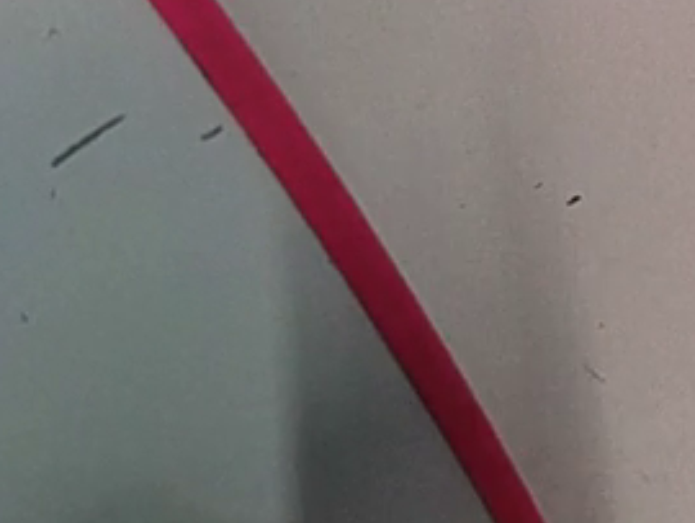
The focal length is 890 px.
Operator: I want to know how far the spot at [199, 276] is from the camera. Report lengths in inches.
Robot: about 3.7 inches
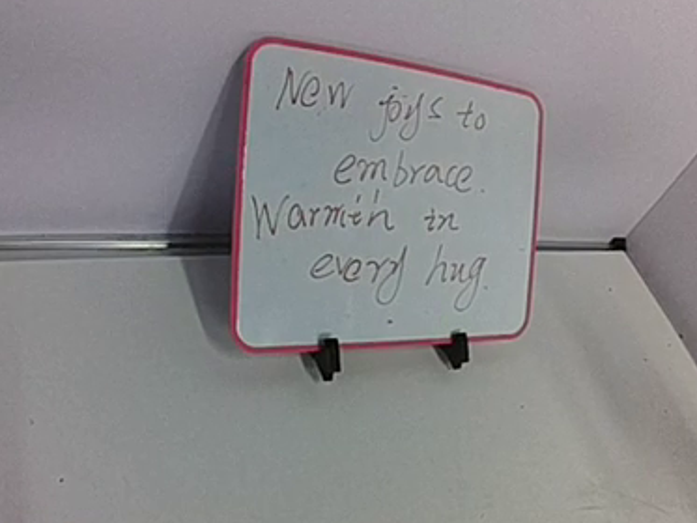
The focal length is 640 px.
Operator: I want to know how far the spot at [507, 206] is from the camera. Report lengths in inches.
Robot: about 26.7 inches
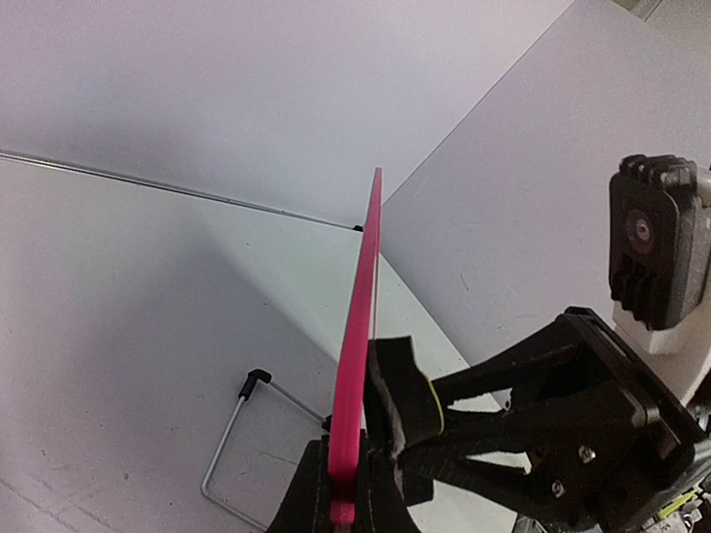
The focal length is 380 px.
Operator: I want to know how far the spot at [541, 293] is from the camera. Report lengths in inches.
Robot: about 30.7 inches
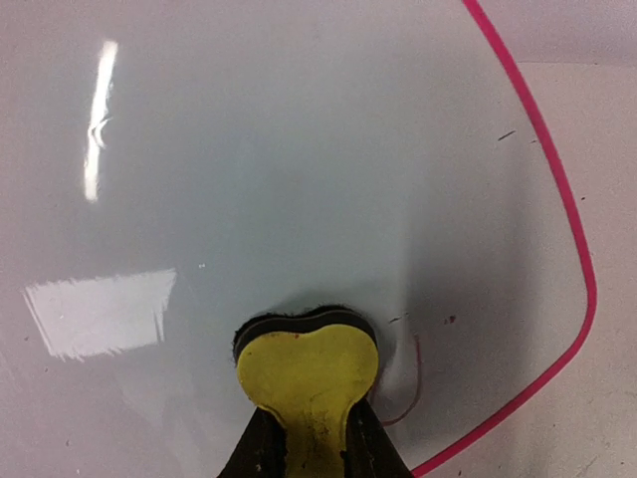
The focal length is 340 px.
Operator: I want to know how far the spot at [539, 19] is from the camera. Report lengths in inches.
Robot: about 11.2 inches
